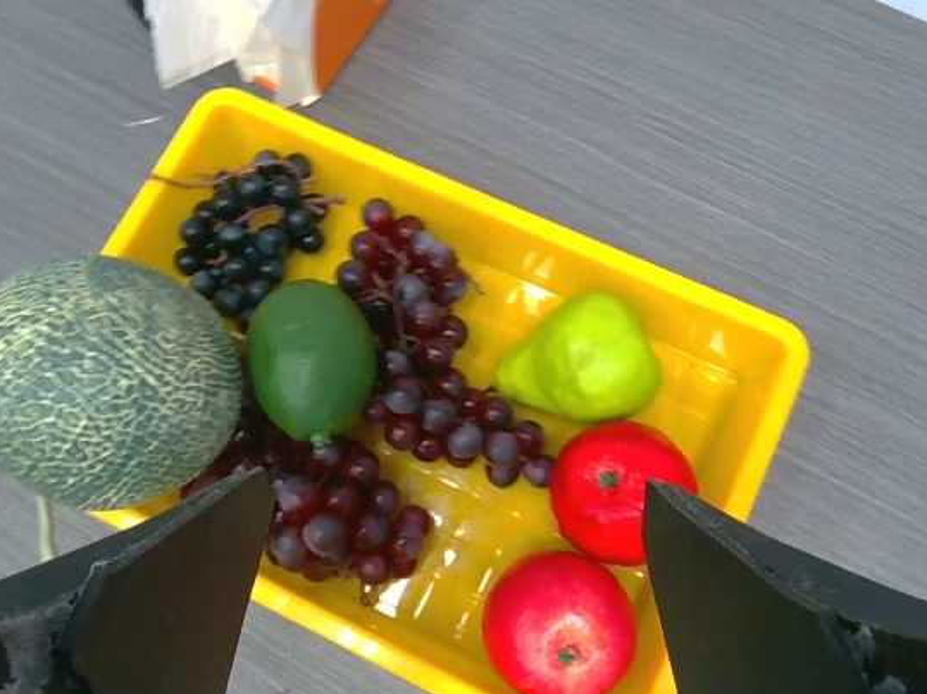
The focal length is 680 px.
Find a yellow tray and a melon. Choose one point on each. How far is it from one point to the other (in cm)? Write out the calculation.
Yellow tray: at (731, 357), depth ≈ 38.6 cm
Melon: at (100, 377), depth ≈ 27.0 cm
Offset across the image ≈ 30.0 cm
Depth offset = 38.6 - 27.0 = 11.6 cm
Distance = √(offset across the image² + depth offset²) = √(30.0² + 11.6²) = 32.2 cm
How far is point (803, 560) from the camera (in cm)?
9.6
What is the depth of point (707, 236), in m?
0.431
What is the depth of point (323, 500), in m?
0.337
